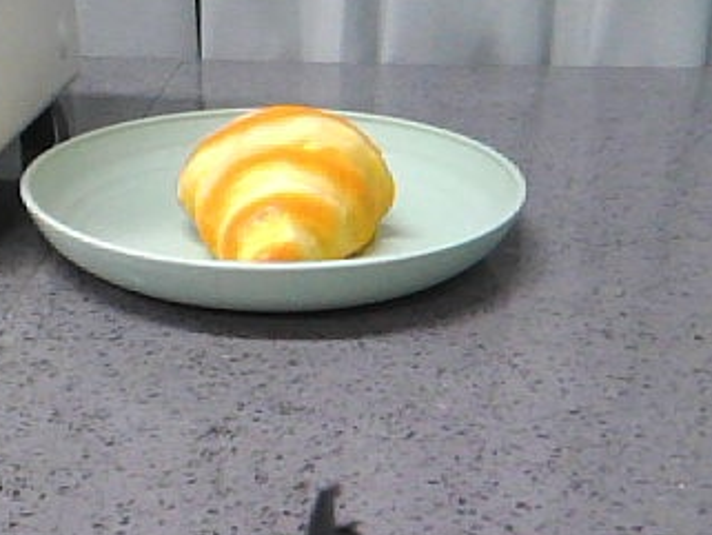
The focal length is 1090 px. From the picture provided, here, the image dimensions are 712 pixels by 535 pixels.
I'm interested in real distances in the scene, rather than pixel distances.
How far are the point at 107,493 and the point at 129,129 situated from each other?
0.251 metres

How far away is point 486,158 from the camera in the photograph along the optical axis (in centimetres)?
46.7

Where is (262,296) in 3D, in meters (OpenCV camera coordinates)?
(-0.031, 0.009, 0.356)

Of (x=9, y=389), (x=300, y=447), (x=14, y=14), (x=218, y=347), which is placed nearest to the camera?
(x=300, y=447)

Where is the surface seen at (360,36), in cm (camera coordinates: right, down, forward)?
(0.2, -15.6, 75.1)

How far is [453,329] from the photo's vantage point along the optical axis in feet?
1.224

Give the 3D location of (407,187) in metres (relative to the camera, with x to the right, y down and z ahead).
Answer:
(0.022, -0.035, 0.485)

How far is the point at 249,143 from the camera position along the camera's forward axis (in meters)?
0.411

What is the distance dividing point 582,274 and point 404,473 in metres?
0.159

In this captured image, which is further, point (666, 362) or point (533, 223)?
point (533, 223)

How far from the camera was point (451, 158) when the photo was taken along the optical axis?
484 millimetres

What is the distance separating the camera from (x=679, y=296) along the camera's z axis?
405 mm

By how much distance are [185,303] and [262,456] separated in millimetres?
104

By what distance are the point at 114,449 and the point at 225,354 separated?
0.064 metres

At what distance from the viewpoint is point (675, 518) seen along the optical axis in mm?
278

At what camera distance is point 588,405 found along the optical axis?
32.8 centimetres

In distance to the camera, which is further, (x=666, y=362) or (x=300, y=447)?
(x=666, y=362)

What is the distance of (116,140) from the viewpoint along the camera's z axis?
1.584 feet

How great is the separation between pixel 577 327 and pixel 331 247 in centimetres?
9.0

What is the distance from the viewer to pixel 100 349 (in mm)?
350

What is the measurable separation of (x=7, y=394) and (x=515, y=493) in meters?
0.152

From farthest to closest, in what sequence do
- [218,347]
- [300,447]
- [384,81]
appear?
[384,81] → [218,347] → [300,447]

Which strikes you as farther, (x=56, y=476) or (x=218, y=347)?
(x=218, y=347)
